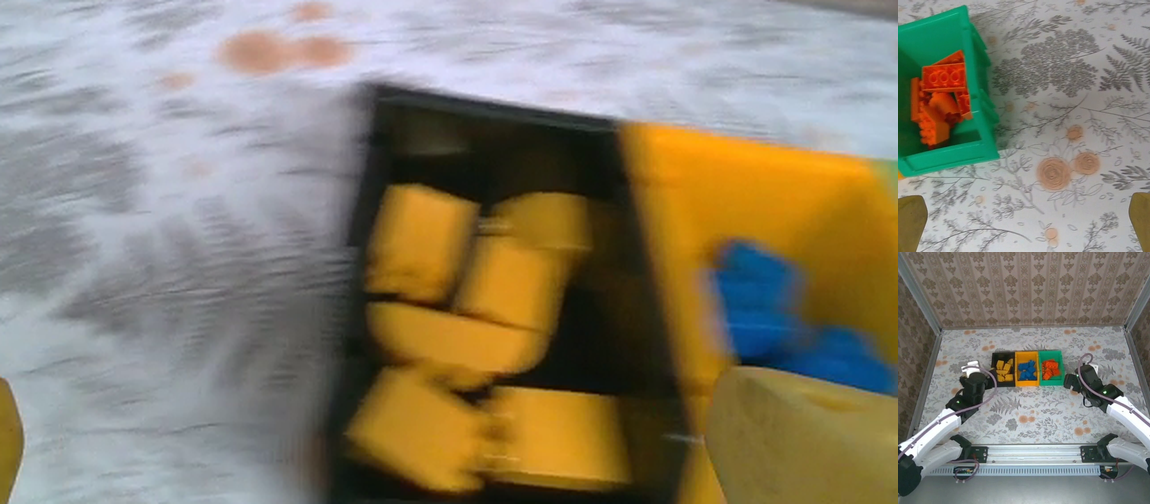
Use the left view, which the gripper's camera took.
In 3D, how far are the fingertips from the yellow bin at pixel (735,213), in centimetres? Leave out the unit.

30.2

